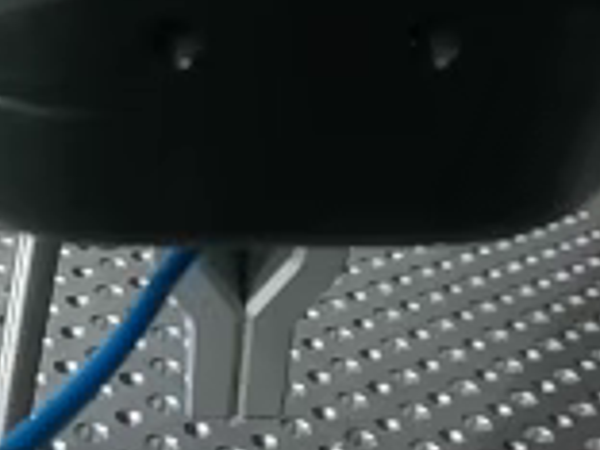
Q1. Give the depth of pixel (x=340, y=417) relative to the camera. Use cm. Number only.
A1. 35.6

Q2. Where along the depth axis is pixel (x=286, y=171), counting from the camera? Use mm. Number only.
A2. 84

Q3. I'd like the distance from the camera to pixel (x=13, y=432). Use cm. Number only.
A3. 20.3

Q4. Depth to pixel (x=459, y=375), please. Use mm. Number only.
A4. 400

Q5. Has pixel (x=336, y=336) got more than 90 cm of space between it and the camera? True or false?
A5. false

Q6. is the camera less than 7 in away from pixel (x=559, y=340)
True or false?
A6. false

